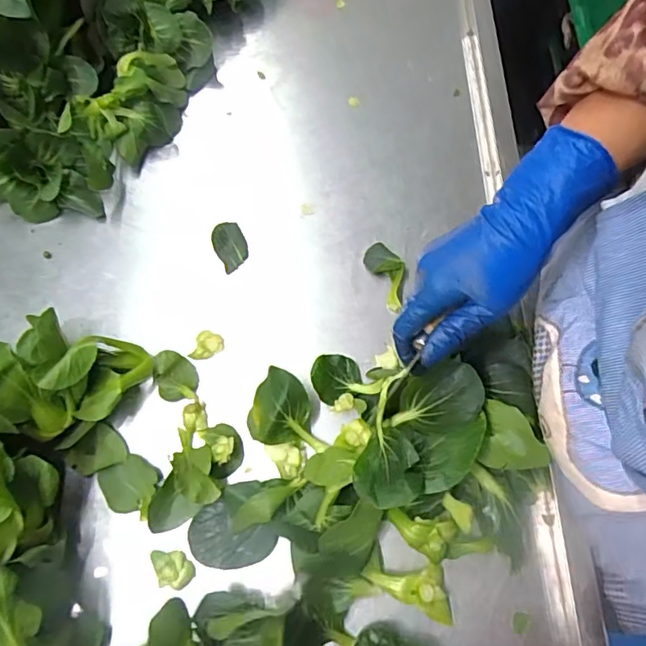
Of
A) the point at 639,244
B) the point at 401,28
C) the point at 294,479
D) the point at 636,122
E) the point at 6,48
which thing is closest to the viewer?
the point at 639,244

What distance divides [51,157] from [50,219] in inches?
2.30

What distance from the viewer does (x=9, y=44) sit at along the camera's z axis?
1.521 ft

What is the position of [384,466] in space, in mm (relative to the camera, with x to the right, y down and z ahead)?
(44, 103, 376)

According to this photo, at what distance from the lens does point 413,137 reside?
50.3 centimetres

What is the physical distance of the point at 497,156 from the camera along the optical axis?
0.48 meters

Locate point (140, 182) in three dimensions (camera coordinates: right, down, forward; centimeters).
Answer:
(-17.6, -13.6, 50.3)

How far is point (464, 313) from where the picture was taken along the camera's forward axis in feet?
1.09

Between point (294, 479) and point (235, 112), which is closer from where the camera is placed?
point (294, 479)

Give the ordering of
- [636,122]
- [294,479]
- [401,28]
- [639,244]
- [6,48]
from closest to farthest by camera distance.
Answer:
[639,244] < [636,122] < [294,479] < [6,48] < [401,28]

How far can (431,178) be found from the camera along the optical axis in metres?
0.49

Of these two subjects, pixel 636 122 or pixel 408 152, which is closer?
pixel 636 122

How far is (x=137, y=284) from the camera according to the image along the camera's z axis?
0.47 metres

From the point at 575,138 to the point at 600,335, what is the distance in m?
0.13

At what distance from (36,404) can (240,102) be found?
1.106 ft

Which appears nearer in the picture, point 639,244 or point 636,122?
point 639,244

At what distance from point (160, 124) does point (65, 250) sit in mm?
147

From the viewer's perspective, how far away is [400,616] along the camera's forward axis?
387 mm

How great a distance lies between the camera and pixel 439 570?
0.38m

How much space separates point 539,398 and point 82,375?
33.1 cm

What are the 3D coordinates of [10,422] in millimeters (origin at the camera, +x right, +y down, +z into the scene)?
(-226, 72, 378)

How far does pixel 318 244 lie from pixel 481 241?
0.18 metres

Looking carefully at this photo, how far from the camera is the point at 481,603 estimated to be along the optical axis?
38.6 cm
